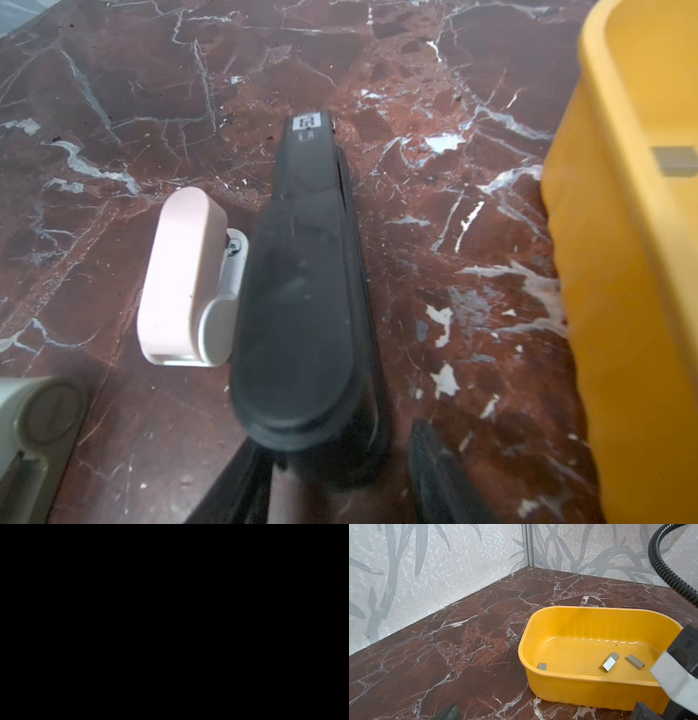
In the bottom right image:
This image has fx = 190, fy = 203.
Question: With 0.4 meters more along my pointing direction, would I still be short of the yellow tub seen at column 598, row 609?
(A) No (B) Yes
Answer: A

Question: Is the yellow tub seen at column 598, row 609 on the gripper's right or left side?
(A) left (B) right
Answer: B

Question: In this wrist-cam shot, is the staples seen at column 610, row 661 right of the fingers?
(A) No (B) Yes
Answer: B

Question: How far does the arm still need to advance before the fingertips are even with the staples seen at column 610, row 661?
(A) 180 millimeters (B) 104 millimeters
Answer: A

